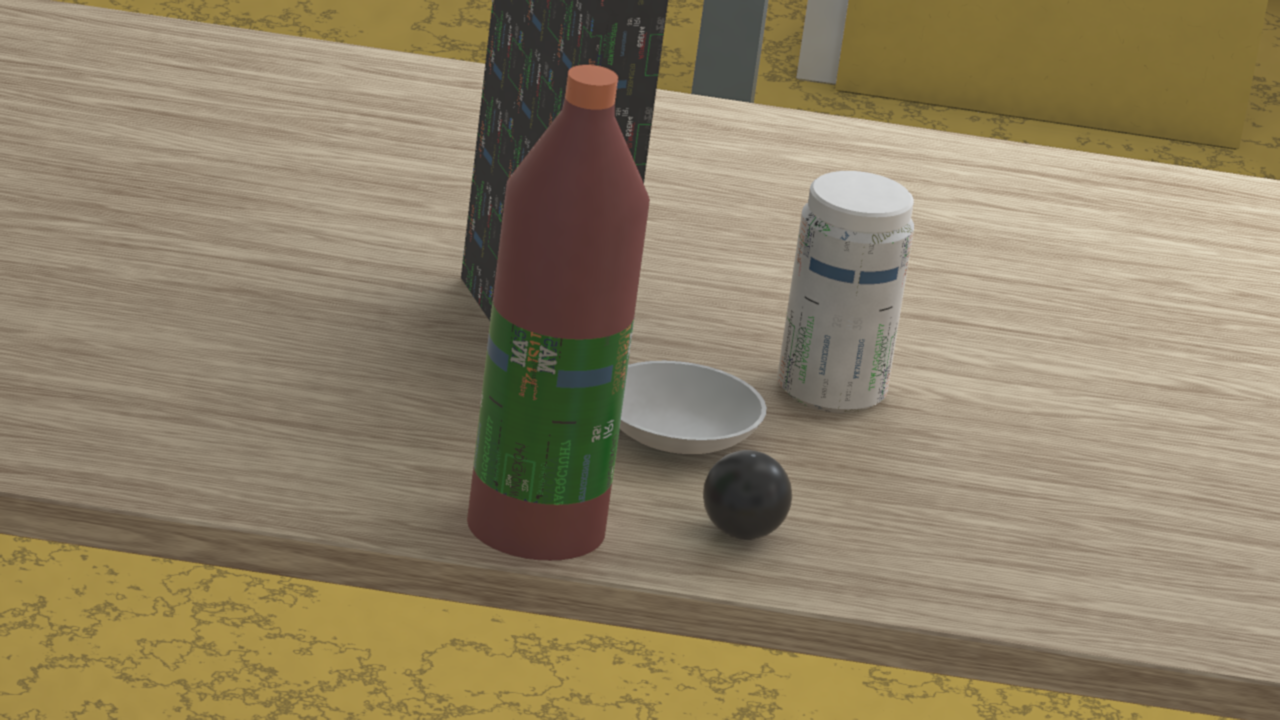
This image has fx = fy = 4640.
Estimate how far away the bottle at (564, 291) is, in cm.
296.5
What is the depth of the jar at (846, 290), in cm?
310.0
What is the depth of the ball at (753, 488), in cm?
292.0
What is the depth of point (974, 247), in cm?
338.7
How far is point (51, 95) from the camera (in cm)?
343.0
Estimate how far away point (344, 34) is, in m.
5.57
